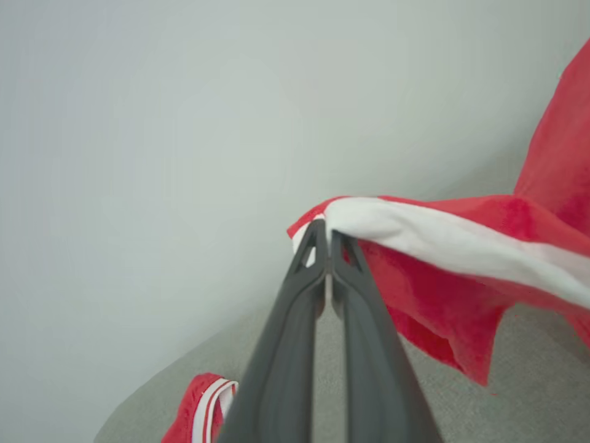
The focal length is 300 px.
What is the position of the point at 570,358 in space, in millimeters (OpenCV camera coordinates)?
(222, 111, 218)

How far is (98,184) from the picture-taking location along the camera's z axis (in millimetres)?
346

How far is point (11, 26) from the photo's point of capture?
0.275 meters

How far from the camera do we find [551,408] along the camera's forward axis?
0.197m

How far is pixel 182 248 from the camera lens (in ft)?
1.366

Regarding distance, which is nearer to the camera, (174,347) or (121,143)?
(121,143)

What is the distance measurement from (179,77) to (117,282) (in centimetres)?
26.1

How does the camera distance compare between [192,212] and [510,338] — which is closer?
[510,338]

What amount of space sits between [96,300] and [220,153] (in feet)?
0.784

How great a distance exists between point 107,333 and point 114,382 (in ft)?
0.274

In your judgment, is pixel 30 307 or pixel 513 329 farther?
pixel 30 307

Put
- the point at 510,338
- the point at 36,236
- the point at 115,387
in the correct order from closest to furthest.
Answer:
the point at 510,338 → the point at 36,236 → the point at 115,387

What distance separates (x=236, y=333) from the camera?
0.374 metres

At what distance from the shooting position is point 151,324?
426 millimetres

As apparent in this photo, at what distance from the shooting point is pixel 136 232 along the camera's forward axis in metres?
0.381

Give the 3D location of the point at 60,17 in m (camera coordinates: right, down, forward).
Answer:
(-0.230, -0.199, 0.287)

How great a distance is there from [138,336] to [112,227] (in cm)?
16.0

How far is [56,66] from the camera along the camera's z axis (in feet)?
0.974

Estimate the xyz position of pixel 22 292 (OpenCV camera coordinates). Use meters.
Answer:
(-0.305, 0.080, 0.345)

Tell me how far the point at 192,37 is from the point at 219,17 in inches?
1.56

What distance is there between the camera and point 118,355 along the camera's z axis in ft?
1.380

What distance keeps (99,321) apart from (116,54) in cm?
32.0

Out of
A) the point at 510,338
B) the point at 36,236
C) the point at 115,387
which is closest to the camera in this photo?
the point at 510,338
